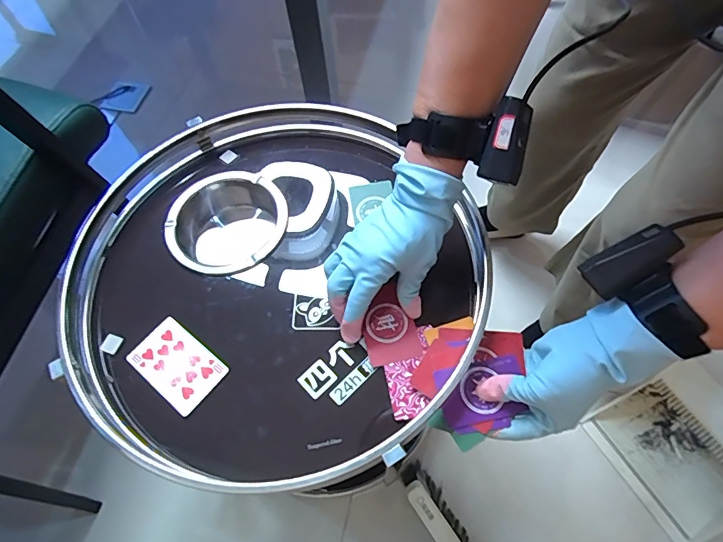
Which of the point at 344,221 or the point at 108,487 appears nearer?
the point at 108,487

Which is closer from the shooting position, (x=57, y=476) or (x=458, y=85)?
(x=458, y=85)

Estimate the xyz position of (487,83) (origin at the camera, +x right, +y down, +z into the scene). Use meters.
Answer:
(0.105, -0.157, 0.366)

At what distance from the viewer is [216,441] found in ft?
1.355

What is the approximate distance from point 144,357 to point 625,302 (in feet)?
1.479

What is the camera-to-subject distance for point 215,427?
1.375 feet

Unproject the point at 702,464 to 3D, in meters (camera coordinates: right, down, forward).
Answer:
(0.645, 0.365, 0.829)

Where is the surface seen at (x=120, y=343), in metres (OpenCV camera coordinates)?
(-0.252, 0.076, 0.460)

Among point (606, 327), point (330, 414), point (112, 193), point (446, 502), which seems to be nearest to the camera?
point (606, 327)

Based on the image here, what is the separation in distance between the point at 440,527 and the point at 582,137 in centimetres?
65.0

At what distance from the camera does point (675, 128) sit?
1.670ft

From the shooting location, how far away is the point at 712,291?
1.026ft

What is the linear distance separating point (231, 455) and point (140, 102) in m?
1.328

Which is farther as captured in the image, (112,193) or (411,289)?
(112,193)

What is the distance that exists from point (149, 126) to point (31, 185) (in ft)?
2.846

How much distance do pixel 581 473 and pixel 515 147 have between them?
747 mm

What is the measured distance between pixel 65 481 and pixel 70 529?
0.342ft

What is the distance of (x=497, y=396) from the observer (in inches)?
15.87

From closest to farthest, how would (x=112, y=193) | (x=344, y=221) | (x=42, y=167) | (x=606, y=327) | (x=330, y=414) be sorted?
(x=606, y=327), (x=330, y=414), (x=112, y=193), (x=42, y=167), (x=344, y=221)

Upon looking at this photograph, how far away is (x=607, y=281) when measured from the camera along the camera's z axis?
0.348 m

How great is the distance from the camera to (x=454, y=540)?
2.298 ft

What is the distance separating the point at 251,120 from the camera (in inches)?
22.28

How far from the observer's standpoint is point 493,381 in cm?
40.6
